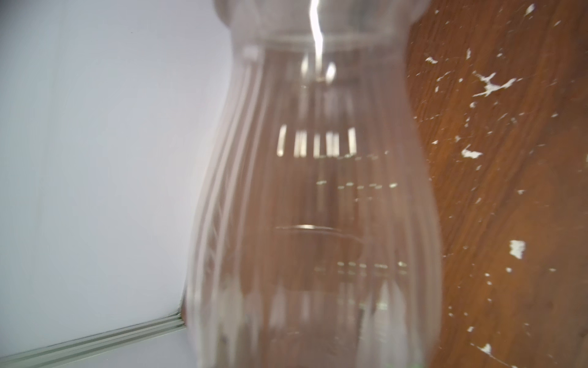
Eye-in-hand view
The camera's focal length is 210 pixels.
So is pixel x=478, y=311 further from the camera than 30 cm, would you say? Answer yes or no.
no
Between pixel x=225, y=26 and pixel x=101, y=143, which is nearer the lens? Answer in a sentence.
That's pixel x=101, y=143.
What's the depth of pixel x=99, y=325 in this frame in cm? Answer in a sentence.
The depth is 50.7 cm.
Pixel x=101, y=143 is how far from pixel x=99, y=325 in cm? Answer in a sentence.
It's about 41.8 cm.
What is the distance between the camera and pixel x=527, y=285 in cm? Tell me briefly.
Depth: 16.2 cm.
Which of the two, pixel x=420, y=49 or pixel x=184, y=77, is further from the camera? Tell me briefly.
Pixel x=184, y=77.
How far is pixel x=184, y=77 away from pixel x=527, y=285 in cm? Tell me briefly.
61.2 cm
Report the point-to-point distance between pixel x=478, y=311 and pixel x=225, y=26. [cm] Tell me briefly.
Roughly 64.3 cm in a straight line.
